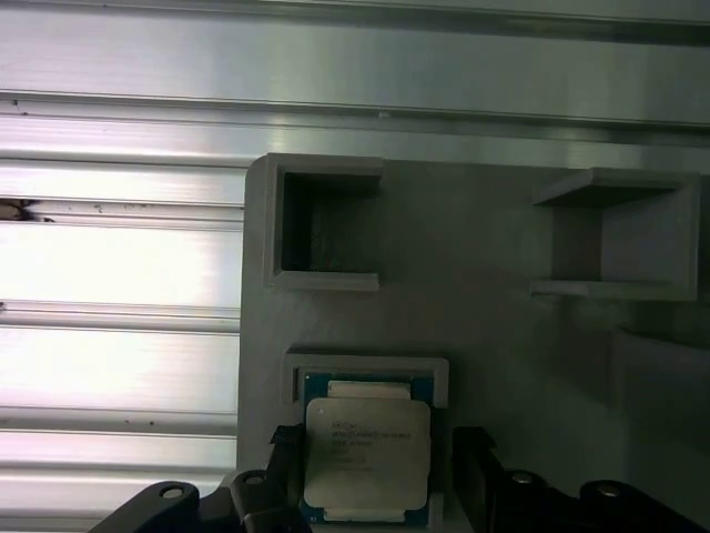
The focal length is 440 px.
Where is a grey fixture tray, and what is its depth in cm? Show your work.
Position in the image: (625, 224)
Endpoints: (552, 231), (698, 237)
Apparent size = √((698 - 552)² + (237 - 231)²) = 146 px
Physical size ≈ 4.6 cm
Distance from the camera = focal length × physical size / apparent size = 440 × 4.6 / 146 = 13.9 cm
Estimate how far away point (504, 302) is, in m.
0.164
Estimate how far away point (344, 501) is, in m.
0.149
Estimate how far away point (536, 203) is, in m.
0.161
